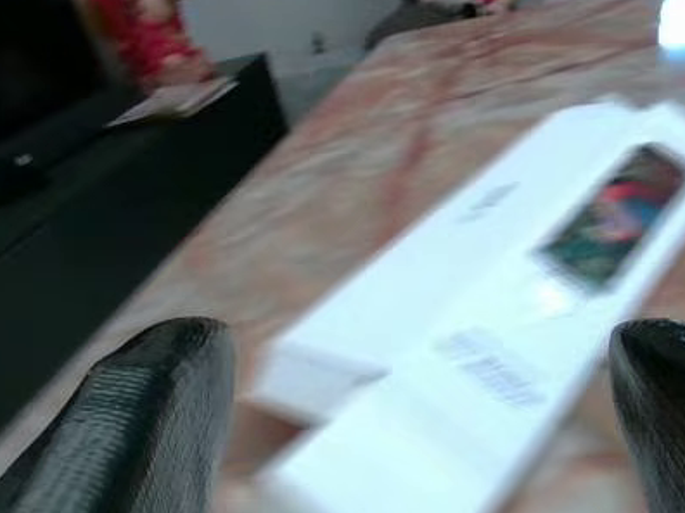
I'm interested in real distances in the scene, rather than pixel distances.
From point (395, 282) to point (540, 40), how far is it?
0.542 metres

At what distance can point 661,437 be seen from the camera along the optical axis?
0.083m

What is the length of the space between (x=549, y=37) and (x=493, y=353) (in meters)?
0.586

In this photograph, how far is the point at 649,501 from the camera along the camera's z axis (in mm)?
88

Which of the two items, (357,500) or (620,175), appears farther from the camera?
(620,175)

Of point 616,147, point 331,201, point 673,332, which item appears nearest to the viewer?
point 673,332

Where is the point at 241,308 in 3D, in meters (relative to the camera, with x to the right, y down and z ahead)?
(-0.056, 0.029, 0.393)

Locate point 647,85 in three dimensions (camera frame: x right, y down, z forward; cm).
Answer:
(24.2, -13.6, 54.9)

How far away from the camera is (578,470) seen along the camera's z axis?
0.759ft

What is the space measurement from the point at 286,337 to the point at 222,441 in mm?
187

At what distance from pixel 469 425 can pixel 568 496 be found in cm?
3.9

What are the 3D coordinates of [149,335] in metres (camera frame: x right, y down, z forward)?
(-0.024, 0.010, 0.088)

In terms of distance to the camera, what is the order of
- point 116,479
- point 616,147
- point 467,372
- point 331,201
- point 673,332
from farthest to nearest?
point 331,201 → point 616,147 → point 467,372 → point 673,332 → point 116,479

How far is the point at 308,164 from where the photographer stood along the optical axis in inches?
22.81

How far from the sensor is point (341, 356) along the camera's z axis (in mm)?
263

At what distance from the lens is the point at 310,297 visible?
383 millimetres

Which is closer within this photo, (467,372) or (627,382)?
(627,382)

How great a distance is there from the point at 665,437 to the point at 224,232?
1.431ft

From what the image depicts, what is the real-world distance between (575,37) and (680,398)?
2.375ft

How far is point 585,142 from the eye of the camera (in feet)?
1.257

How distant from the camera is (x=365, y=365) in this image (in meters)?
0.253

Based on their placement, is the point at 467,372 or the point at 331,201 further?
the point at 331,201

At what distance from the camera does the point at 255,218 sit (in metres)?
0.506
